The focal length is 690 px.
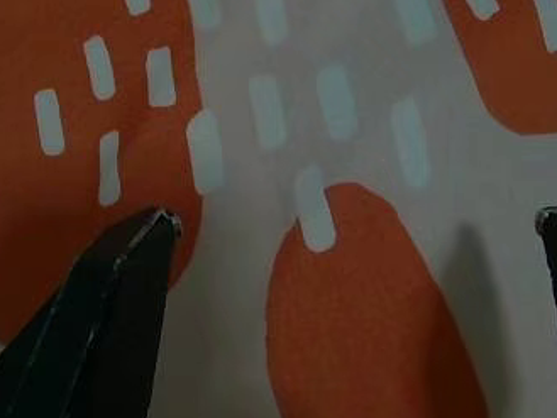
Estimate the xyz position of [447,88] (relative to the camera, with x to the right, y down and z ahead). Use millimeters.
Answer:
(38, -27, 151)

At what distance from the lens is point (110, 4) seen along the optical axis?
0.155 metres

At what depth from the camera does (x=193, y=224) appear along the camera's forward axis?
146 mm

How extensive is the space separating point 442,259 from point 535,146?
34mm

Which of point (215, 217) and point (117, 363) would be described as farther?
point (215, 217)

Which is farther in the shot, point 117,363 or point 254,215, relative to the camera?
point 254,215

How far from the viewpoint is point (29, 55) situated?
0.499 feet

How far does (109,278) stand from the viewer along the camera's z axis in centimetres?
8.6

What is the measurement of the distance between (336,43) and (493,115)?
3.9cm

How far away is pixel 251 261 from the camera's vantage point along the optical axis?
0.143 metres

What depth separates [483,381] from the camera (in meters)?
0.141

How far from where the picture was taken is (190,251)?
0.146 metres

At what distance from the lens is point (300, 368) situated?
5.51 inches

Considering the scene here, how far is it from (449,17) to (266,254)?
0.069 metres

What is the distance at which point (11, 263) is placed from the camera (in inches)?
5.79

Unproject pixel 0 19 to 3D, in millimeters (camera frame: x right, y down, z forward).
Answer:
(-62, -43, 154)

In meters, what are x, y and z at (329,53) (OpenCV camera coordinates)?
(0.011, -0.035, 0.152)

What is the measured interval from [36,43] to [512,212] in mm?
111

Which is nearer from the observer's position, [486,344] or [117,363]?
[117,363]

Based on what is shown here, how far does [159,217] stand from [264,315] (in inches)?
1.64
